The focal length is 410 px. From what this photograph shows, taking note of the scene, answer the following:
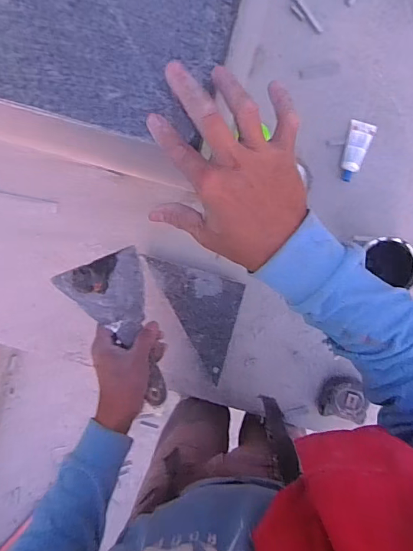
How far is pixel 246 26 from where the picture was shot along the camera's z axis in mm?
745

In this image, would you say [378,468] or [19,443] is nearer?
[378,468]

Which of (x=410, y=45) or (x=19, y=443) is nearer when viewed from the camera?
(x=410, y=45)

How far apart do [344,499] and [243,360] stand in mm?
575

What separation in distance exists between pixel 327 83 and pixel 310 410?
0.62 meters

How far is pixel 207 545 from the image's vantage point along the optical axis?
12.41 inches

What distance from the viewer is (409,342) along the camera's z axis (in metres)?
0.32

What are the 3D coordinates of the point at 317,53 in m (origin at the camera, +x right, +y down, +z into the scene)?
(0.203, -0.406, 0.746)

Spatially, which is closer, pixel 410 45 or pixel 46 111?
pixel 46 111

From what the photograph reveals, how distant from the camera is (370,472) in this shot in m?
0.26

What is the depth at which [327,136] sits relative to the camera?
2.502 ft

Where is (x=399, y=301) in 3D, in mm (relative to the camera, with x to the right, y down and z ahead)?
(155, 21, 328)

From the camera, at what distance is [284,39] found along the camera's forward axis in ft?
2.46

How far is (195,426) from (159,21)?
71.2cm

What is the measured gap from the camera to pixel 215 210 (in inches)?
12.17

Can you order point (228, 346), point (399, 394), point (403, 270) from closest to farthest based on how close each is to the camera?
point (399, 394)
point (403, 270)
point (228, 346)

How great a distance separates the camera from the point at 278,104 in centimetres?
31.1

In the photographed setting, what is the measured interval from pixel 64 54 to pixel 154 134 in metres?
0.10

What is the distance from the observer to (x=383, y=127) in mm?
760

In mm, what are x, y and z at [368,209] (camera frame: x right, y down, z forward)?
(309, -127, 780)

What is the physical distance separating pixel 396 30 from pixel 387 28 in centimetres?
1.6

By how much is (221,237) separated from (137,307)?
0.23 m

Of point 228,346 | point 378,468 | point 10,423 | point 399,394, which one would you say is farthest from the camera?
point 10,423
